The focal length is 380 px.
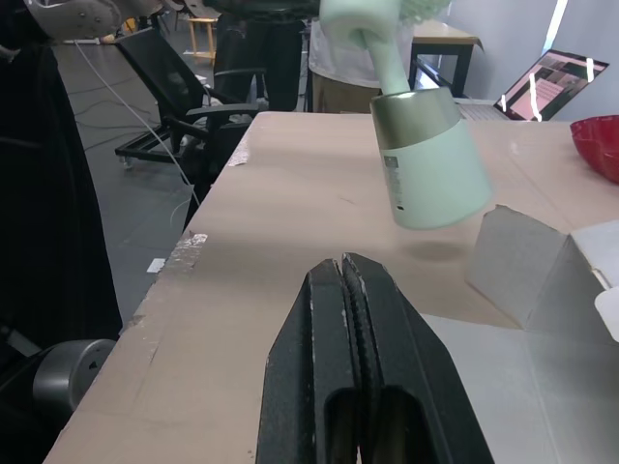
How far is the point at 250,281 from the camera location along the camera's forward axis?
11.86 inches

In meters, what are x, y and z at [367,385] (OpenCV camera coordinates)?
(0.009, 0.025, 0.062)

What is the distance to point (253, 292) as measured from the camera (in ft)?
0.953

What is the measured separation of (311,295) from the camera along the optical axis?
7.5cm

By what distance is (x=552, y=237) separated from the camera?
0.225 m

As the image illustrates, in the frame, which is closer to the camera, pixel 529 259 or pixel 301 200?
pixel 529 259

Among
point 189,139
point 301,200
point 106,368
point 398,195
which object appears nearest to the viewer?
point 106,368

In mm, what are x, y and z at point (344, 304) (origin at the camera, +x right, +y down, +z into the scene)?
(6, 14, 74)

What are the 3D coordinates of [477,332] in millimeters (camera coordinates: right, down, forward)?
(116, 69, 263)

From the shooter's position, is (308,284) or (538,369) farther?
(538,369)

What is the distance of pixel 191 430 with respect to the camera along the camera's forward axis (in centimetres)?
20.0

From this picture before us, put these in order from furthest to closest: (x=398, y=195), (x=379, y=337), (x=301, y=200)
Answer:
(x=301, y=200), (x=398, y=195), (x=379, y=337)

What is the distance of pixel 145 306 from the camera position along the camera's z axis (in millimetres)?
275

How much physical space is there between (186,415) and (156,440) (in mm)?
18

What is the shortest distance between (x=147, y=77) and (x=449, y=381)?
1.220 m

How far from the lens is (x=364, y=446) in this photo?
6.4cm

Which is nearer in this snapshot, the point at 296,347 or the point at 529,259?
the point at 296,347

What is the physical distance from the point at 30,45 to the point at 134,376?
26.2 cm

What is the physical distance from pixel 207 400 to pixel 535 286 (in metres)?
0.218

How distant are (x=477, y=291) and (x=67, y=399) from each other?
1.141ft

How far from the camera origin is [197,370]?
231 millimetres

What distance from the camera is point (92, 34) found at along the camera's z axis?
303 millimetres

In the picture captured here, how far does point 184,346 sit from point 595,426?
0.245m
